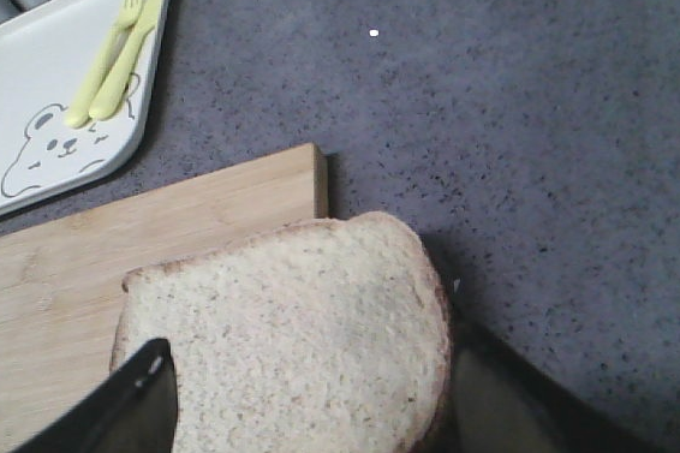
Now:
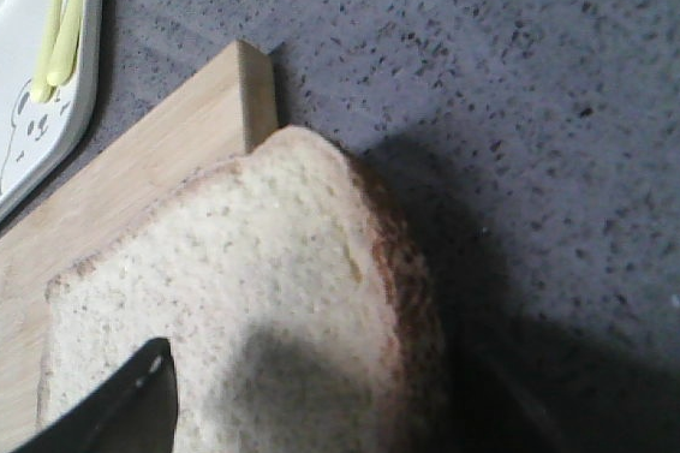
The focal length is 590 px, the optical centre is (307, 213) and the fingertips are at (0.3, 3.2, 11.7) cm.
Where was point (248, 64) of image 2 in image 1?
[318, 160]
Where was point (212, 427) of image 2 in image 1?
[300, 380]
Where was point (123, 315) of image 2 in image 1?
[216, 304]
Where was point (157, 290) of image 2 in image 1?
[254, 291]
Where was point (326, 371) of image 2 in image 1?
[396, 353]
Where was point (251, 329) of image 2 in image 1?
[338, 325]
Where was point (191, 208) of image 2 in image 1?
[289, 244]
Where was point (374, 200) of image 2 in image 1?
[434, 264]
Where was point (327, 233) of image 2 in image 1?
[402, 277]
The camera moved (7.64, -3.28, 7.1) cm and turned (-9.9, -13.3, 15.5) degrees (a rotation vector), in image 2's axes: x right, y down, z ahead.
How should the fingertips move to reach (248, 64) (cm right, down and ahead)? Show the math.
Same point in image 1: (318, 160)
Lens distortion: small
Without the rotation = (318, 160) rotated by (9.9, 13.3, -15.5) degrees = (429, 32)
Disparity in x = 429 − 248 = 181 px
Pixels from centre = 429 − 307 = 122 px
Depth = (focal length × move right − pixels from centre × move ahead) / disparity = (590 × 7.64 − 122 × 7.1) / 181 = (4507.6 − 866.2) / 181 = 3641.4 / 181 = 20.1 cm
Right of the camera = (x − centre x) × depth / focal length = (248 − 307) × 20.1 / 590 = -2.0 cm
Down from the camera = (y − centre y) × depth / focal length = (64 − 213) × 20.1 / 590 = -5.1 cm
Offset = (right, down, depth) − fingertips = (-2.0, -5.1, 20.1) − (0.3, 3.2, 11.7) = (-2.3, -8.3, 8.4) cm
Between the fingers? no
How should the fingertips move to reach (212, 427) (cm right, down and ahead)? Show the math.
Same point in image 1: (300, 380)
Lens distortion: small
Without the rotation = (300, 380) rotated by (9.9, 13.3, -15.5) degrees = (467, 256)
Disparity in x = 467 − 212 = 255 px
Pixels from centre = 467 − 307 = 160 px
Depth = (focal length × move right − pixels from centre × move ahead) / disparity = (590 × 7.64 − 160 × 7.1) / 255 = (4507.6 − 1136) / 255 = 3371.6 / 255 = 13.2 cm
Right of the camera = (x − centre x) × depth / focal length = (212 − 307) × 13.2 / 590 = -2.1 cm
Down from the camera = (y − centre y) × depth / focal length = (427 − 213) × 13.2 / 590 = 4.8 cm
Offset = (right, down, depth) − fingertips = (-2.1, 4.8, 13.2) − (0.3, 3.2, 11.7) = (-2.4, 1.6, 1.5) cm
Between the fingers? no
